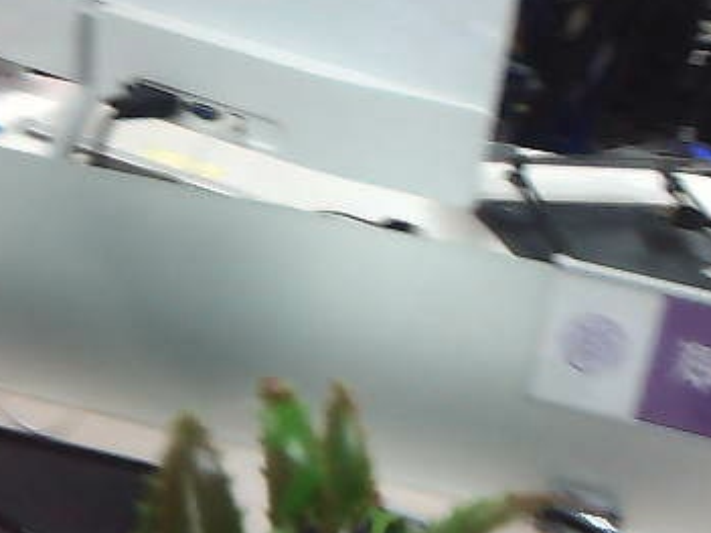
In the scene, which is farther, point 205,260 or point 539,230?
point 539,230

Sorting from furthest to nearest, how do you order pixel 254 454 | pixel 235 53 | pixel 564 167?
pixel 564 167 → pixel 235 53 → pixel 254 454

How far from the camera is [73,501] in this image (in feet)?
1.736

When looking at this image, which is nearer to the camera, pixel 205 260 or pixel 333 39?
pixel 205 260

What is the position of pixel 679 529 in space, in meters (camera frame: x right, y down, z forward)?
(0.190, 0.154, 0.547)

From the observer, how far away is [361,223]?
51.6 cm

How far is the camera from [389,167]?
634 mm

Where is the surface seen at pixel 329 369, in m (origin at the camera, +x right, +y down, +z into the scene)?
(-0.015, 0.061, 0.562)

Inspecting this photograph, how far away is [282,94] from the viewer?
0.640 m

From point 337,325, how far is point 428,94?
0.560ft

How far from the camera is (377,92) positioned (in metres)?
0.614

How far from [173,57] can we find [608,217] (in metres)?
0.441

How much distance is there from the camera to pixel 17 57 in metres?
0.738

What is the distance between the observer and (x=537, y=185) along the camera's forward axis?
3.007 ft

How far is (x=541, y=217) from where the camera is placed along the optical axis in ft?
2.781

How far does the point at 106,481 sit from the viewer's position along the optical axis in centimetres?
54.6

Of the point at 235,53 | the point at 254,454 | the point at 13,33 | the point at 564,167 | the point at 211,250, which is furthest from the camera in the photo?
the point at 564,167

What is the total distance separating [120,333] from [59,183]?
10.1 centimetres

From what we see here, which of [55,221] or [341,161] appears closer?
[55,221]

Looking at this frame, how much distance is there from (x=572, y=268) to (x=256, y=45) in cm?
28.6

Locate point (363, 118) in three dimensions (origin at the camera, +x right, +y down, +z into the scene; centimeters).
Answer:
(0.5, -10.1, 62.6)

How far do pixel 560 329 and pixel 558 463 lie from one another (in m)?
0.091

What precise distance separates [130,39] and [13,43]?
0.402 ft
